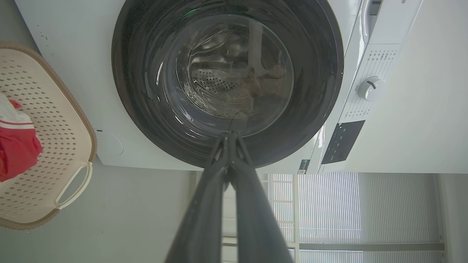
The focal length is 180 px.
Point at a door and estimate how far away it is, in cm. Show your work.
Location: (146, 109)
Edges: (115, 83), (340, 83)
Size in pixels = 340 - 115 = 225 px
Actual size ≈ 49.8 cm
Depth = focal length × actual size / size in pixels = 180 × 49.8 / 225 = 39.8 cm
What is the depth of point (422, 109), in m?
0.475
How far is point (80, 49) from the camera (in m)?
0.402
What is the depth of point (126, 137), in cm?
54.3
